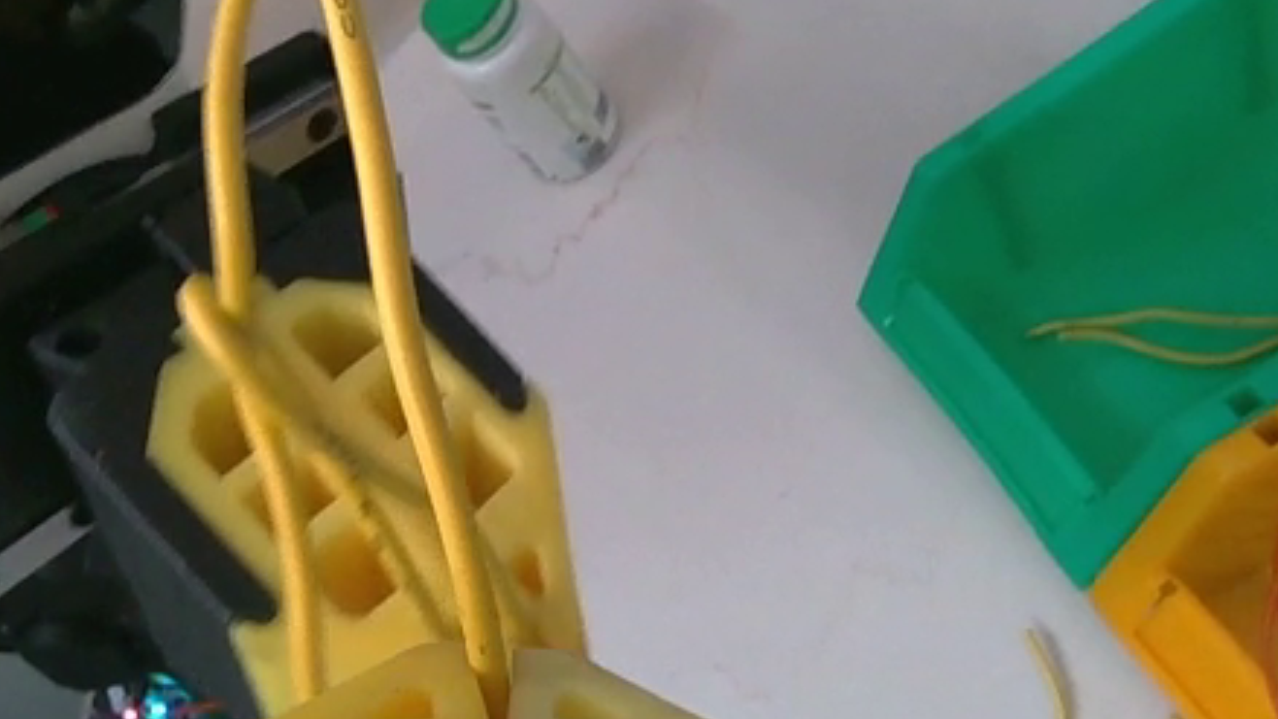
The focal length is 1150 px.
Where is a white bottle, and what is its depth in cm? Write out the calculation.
Position in the image: (505, 50)
Edges: (476, 105), (562, 40)
Size in pixels = √((562 - 476)² + (105 - 40)²) = 108 px
Physical size ≈ 4.5 cm
Depth = focal length · physical size / size in pixels = 1150 · 4.5 / 108 = 47.9 cm
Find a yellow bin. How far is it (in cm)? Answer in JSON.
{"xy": [1183, 592], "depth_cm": 29.4}
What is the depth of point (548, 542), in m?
0.141
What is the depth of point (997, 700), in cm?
34.8
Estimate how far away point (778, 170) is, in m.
0.480
